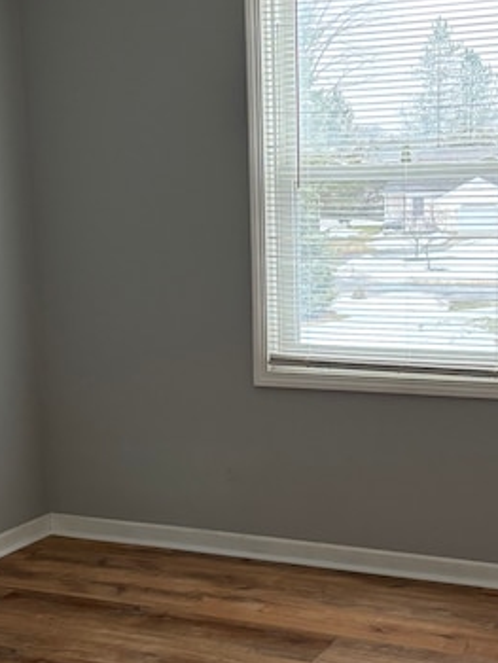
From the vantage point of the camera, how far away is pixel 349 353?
4.19 m

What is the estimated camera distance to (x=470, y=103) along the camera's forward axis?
153 inches

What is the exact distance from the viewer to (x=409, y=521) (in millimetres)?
4136

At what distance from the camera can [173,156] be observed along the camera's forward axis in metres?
4.40

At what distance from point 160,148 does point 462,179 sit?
45.8 inches

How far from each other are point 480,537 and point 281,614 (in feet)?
2.50

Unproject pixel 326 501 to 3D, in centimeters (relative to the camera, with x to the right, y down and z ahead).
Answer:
(29, 62, 428)

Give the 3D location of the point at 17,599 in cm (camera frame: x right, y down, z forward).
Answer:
(-80, 93, 404)

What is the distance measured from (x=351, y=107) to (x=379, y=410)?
41.6 inches

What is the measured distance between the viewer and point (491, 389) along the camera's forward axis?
3.94m

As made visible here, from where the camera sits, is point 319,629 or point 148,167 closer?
point 319,629

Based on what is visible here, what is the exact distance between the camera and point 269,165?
4241 millimetres

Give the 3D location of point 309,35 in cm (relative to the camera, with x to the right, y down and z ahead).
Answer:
(21, -102, 413)

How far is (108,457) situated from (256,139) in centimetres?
140

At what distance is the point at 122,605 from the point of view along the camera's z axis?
3.95 meters

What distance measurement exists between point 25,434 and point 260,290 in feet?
3.82

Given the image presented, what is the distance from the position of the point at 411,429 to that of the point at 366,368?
0.27 meters

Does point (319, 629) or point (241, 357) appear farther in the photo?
point (241, 357)

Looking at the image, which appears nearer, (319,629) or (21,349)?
(319,629)

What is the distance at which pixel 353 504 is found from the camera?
4.23m

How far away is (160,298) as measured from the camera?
4491mm
